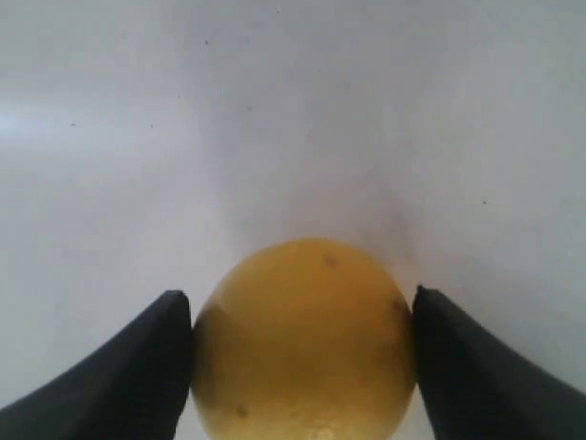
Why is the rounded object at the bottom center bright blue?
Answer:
It isn't blue; the rounded object is a yellow-orange color.
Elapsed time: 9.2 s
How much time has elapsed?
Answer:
9.2 seconds have elapsed.
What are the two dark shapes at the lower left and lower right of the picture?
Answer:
Gripper fingers
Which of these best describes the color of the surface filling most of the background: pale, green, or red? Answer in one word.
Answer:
Pale
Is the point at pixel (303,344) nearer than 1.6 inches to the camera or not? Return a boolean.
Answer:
False
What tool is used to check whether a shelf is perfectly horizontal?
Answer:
A spirit level
